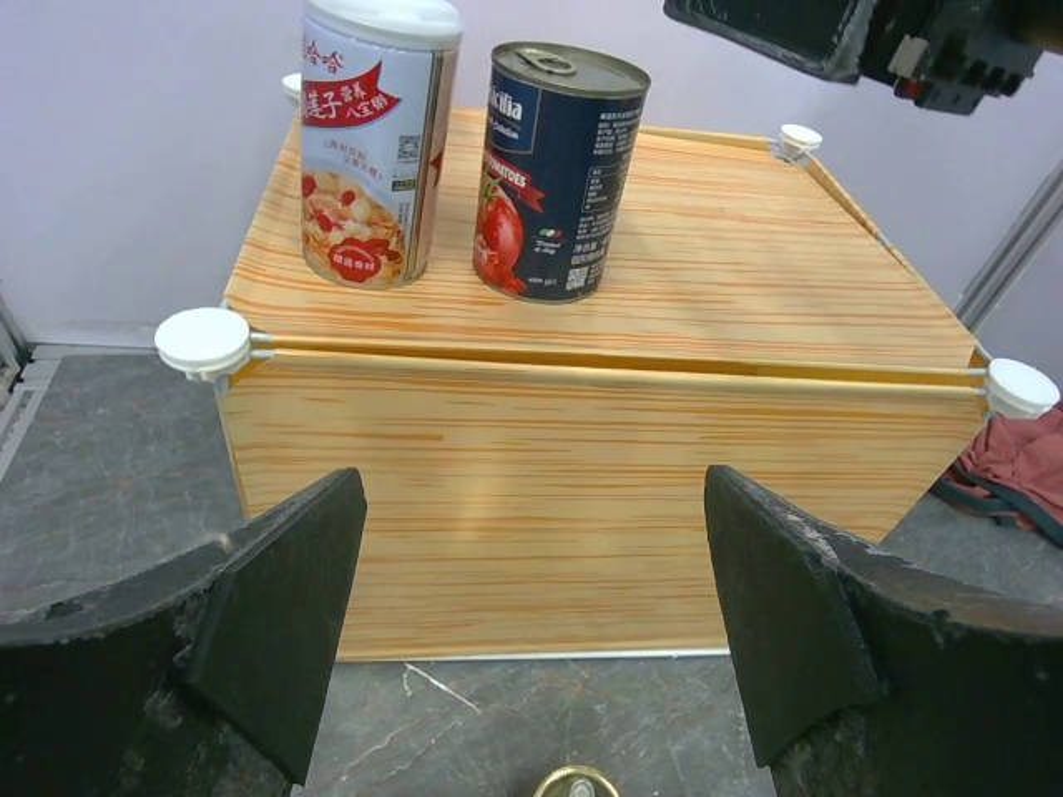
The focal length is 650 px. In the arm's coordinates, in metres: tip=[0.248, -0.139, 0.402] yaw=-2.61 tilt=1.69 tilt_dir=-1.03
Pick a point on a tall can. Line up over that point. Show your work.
Tall can: at (377, 57)
Going straight down, the gripper lands at: (500, 626)
Gap right in the picture ≈ -0.065 m
Gap up in the picture ≈ 0.180 m
Picture right, in the arm's axes = (cos(yaw), sin(yaw)) = (cos(-2.61), sin(-2.61)) = (-0.862, -0.507)
Picture up, in the arm's axes = (-sin(yaw), cos(yaw)) = (0.507, -0.862)
Move = gap right × picture right + gap up × picture up = -0.065 × (-0.862, -0.507) + 0.180 × (0.507, -0.862) = (0.147, -0.122) m
Target = tip + move = (0.248, -0.139) + (0.147, -0.122) = (0.395, -0.261) m
Length of the move = √(0.147² + (-0.122)²) = 0.191 m
Lined up before moving (within 0.02 m)? 0.191 ≥ 0.02, so no
